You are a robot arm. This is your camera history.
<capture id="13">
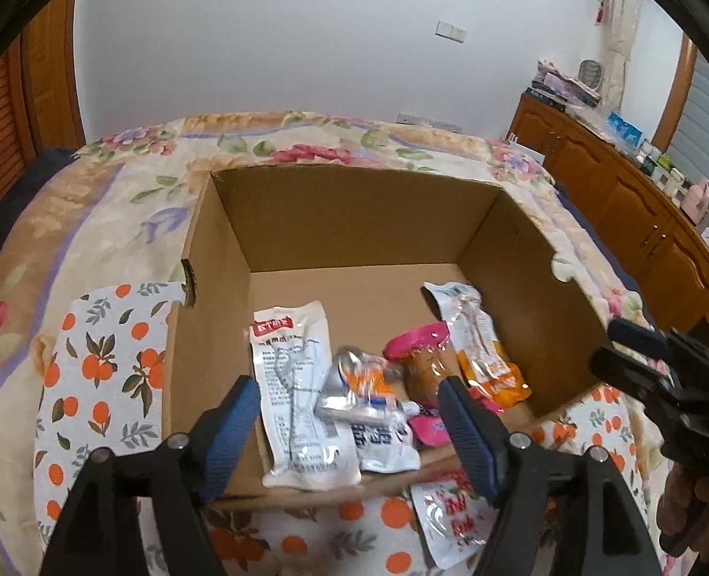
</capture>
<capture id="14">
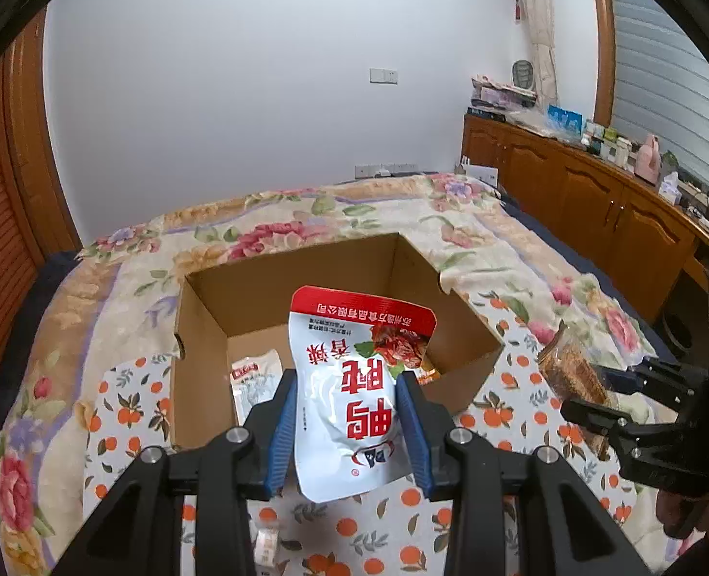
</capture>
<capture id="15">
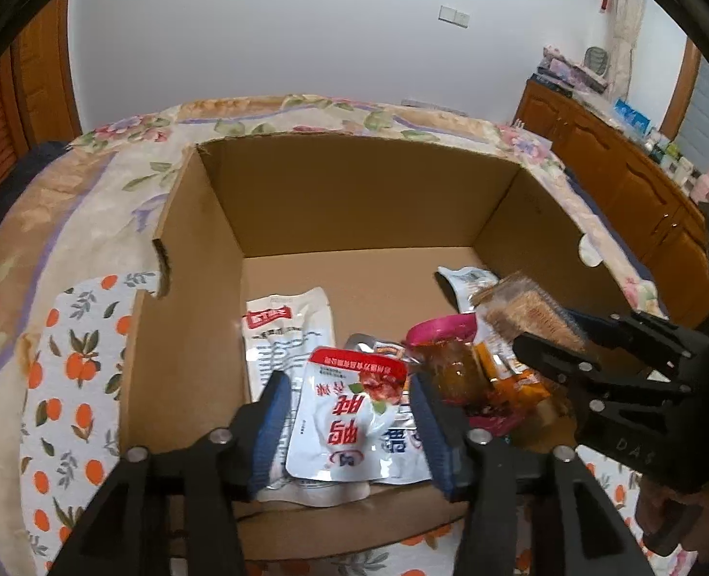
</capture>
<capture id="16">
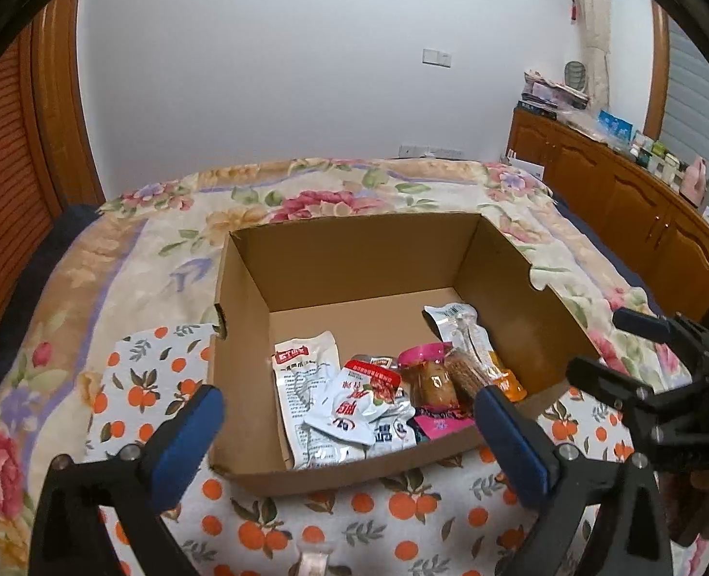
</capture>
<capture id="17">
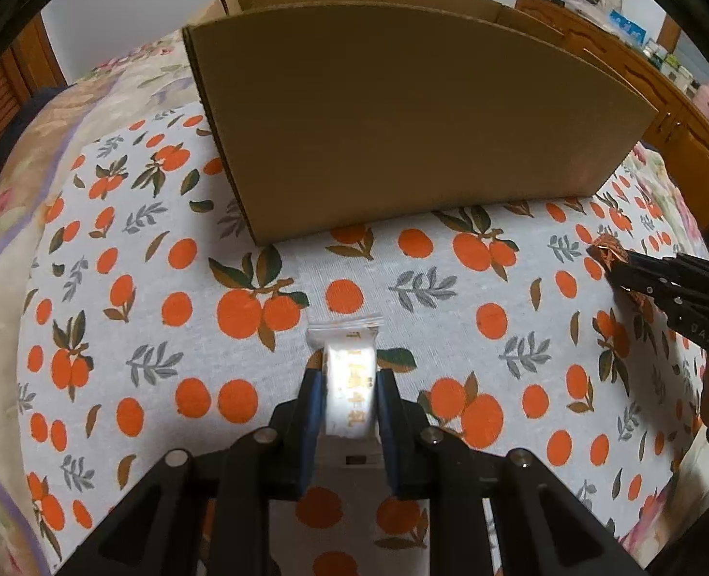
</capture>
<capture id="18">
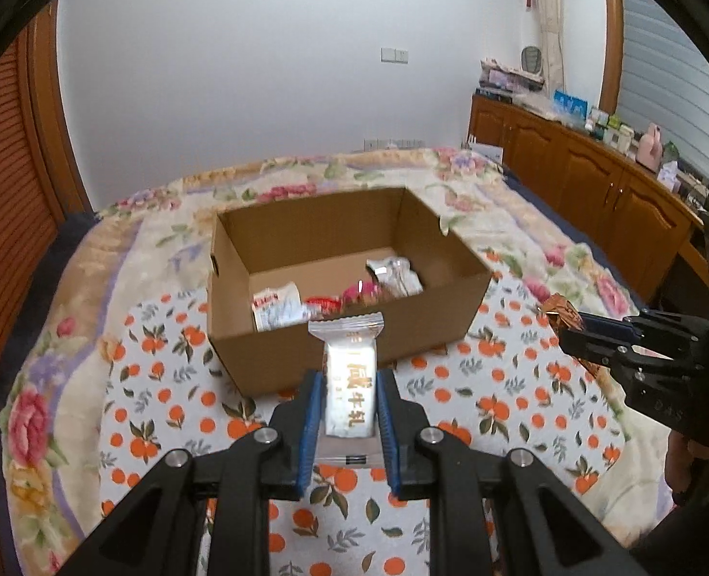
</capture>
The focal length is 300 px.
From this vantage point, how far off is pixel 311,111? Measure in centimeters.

149.3

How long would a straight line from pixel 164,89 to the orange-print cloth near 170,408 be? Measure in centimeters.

166.3

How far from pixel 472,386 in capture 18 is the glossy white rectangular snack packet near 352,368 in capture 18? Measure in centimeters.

28.9

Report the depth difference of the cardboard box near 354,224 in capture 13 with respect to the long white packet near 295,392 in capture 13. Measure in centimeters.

7.9

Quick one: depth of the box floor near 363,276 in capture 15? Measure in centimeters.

28.7

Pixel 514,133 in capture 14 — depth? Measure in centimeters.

132.6

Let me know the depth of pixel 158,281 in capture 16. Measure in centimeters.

44.0

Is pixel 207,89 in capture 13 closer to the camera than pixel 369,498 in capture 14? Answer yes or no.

no

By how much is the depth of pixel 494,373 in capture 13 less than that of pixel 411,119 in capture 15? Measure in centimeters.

40.9

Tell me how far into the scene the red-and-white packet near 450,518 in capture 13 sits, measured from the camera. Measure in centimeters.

17.6

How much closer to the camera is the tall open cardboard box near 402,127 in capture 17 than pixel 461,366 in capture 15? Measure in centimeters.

10.1

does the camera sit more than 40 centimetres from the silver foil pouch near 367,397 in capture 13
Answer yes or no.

no

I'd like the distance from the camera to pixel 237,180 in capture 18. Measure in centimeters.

83.7

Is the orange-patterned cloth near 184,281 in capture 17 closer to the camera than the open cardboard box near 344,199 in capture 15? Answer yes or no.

yes

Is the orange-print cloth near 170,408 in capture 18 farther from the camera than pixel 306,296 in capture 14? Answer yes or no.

yes

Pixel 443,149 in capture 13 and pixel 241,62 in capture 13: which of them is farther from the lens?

pixel 241,62 in capture 13

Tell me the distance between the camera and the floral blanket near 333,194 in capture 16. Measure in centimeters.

70.5

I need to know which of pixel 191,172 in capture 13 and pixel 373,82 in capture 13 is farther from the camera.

pixel 373,82 in capture 13

